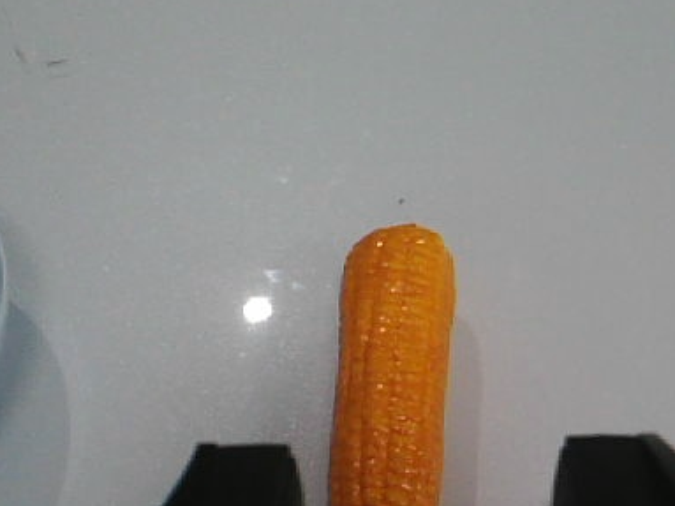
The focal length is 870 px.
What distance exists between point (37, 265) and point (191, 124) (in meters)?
0.098

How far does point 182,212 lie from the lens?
40.0 cm

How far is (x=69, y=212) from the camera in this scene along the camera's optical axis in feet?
1.332

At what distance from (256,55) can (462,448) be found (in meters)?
0.235

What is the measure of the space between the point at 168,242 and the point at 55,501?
0.118m

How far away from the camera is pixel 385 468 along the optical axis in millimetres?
282

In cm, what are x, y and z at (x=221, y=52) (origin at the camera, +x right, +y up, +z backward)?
(-5.9, 10.3, -45.7)

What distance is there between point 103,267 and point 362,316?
0.133 meters

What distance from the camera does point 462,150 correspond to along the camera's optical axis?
0.406 m

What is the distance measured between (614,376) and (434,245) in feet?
0.291

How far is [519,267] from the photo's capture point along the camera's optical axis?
367 mm

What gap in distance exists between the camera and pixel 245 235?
39.0 cm

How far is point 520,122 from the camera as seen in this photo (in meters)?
0.412

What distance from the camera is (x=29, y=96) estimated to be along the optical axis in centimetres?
45.1

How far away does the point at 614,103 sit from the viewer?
0.414 m

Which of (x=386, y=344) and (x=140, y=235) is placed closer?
(x=386, y=344)

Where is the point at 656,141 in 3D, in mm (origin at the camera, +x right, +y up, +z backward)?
(149, 52, -398)

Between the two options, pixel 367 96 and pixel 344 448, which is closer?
pixel 344 448

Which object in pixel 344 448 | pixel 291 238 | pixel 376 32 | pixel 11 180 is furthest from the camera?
pixel 376 32

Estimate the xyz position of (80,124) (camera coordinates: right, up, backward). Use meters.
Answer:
(-0.124, 0.062, -0.437)

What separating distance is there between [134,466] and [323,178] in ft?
0.496

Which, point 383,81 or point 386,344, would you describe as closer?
point 386,344

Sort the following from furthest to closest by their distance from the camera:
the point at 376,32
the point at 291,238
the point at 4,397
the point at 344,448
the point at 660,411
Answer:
the point at 376,32
the point at 291,238
the point at 4,397
the point at 660,411
the point at 344,448
